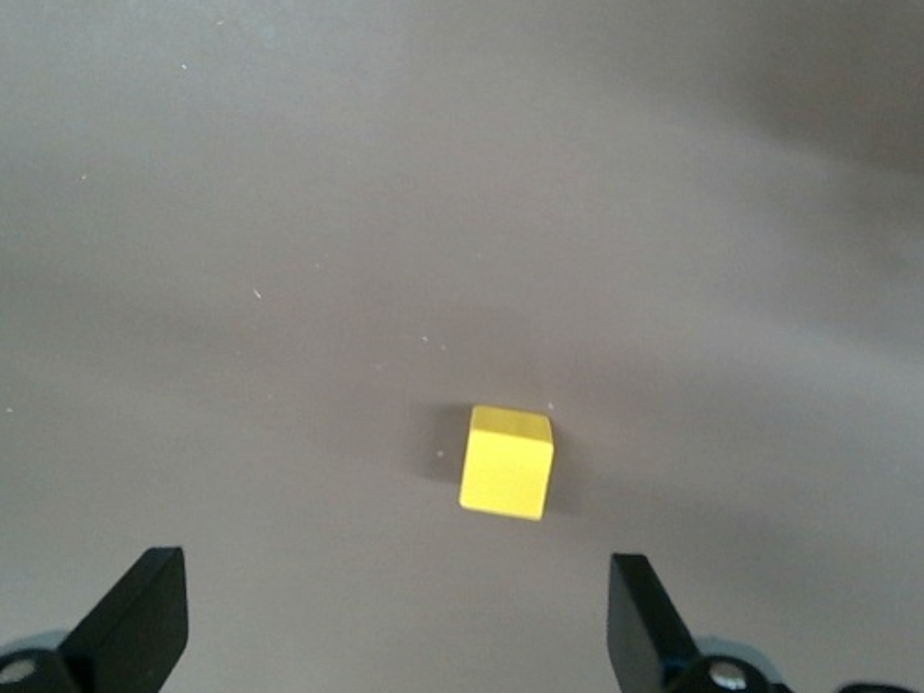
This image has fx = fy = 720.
**Question:** is the small bright yellow cube-shaped block over 4 inches wide
**Answer:** No.

**Question:** Let me know the depth of the small bright yellow cube-shaped block.
**Answer:** Its depth is about 16.3 inches.

